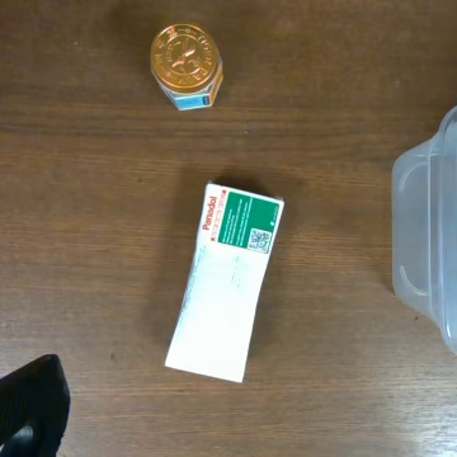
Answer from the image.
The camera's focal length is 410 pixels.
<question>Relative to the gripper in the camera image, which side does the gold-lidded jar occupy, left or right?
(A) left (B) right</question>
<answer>A</answer>
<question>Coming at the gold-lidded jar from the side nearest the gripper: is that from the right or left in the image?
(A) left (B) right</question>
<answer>B</answer>
